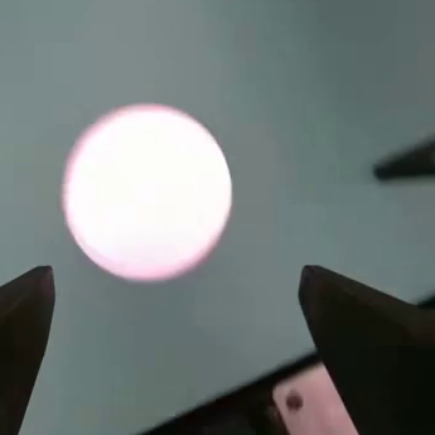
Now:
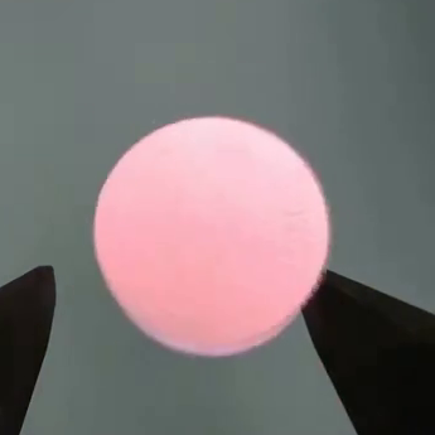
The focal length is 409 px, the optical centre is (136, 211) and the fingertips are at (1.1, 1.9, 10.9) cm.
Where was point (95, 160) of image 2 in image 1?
[52, 154]
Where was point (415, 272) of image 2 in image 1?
[331, 176]
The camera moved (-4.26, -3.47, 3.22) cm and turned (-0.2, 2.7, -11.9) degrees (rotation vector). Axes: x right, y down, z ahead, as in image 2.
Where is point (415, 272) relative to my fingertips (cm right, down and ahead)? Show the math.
In image 1: (331, 176)
Lens distortion: small
With the camera's turn undone = (331, 176) rotated by (0.2, -2.7, 11.9) degrees = (311, 213)
Shift in x = 311 − 415 = -104 px
Pixels from centre = 311 − 136 = 175 px
Depth = (focal length × move right − pixels from centre × move ahead) ÷ shift = (409 × (-4.26) − 175 × 3.22) ÷ (-104) = (-1742.34 − 563.5) ÷ (-104) = -2305.84 ÷ (-104) = 22.2 cm
Right of the camera = (x − centre x) × depth ÷ focal length = (415 − 136) × 22.2 ÷ 409 = 15.1 cm
Down from the camera = (y − centre y) × depth ÷ focal length = (272 − 211) × 22.2 ÷ 409 = 3.3 cm
From the fingertips = (right, down, depth) − fingertips = (15.1, 3.3, 22.2) − (1.1, 1.9, 10.9) = (14.0, 1.4, 11.3) cm
If I closed now, would that point be between the fingertips? no
